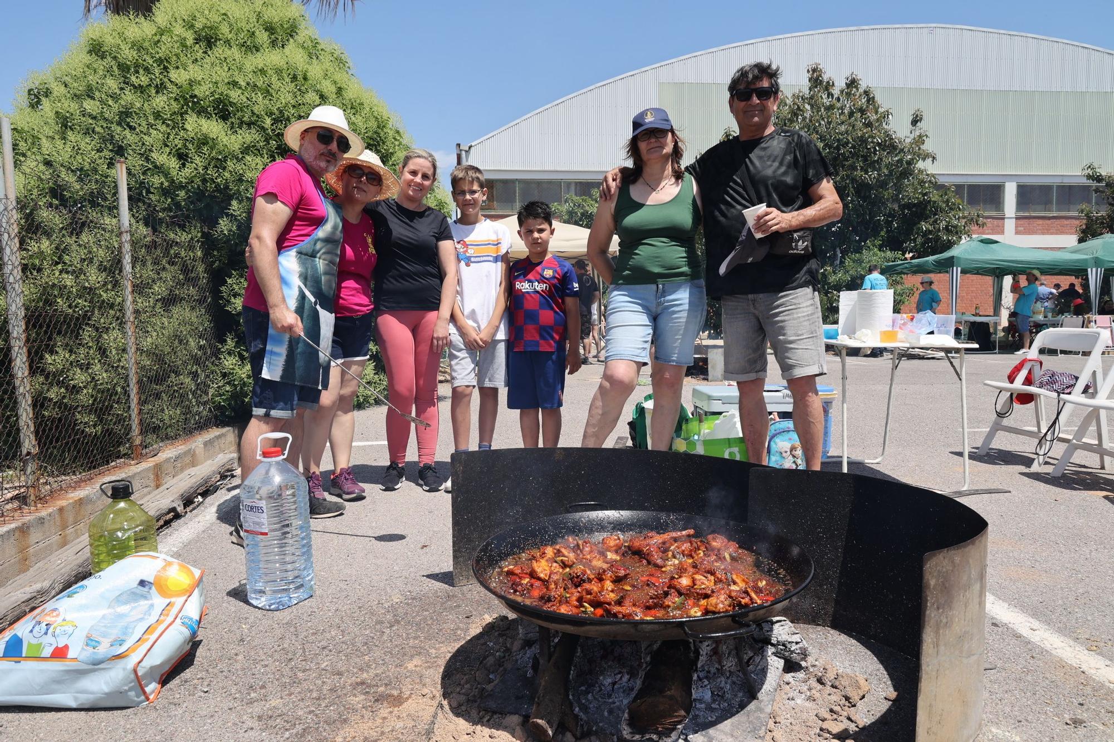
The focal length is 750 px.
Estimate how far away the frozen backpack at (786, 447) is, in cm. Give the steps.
Endpoints: (786, 419), (786, 468)
True span ≈ 31.3 cm
Span in pixels = 468 - 419 = 49 px
Distance from the camera = focal length · true span / span in pixels = 750 · 31.3 / 49 = 479.1 cm
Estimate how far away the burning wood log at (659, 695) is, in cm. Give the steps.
Endpoints: (690, 641), (645, 738)
True span ≈ 32.8 cm
Span in pixels = √((690 - 645)² + (738 - 641)²) = 107 px
Distance from the camera = focal length · true span / span in pixels = 750 · 32.8 / 107 = 229.9 cm
